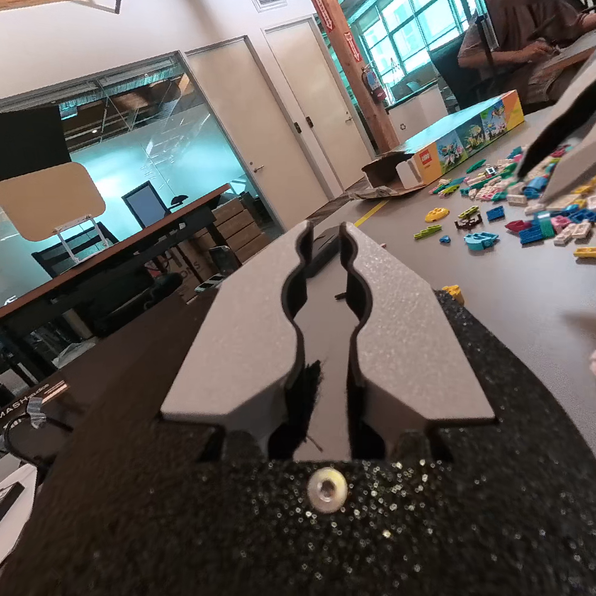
Relative to the camera, the person located at (529, 32) is deeper than the surface at (239, 402) by 1.43 m.
In camera coordinates, the surface at (397, 131) has a depth of 4.33 m.
The z-distance from the camera to the surface at (521, 335) is 0.19 m.
The surface at (28, 375) has a depth from the camera of 2.21 m.
Measured point to point, the person located at (529, 32) and the surface at (521, 335) are 2.22 m apart.
The image puts the surface at (195, 504) at a depth of 0.05 m.
The surface at (276, 109) sits 4.27 m from the camera.
Between the surface at (239, 402) and the surface at (276, 109), the distance is 4.96 m.
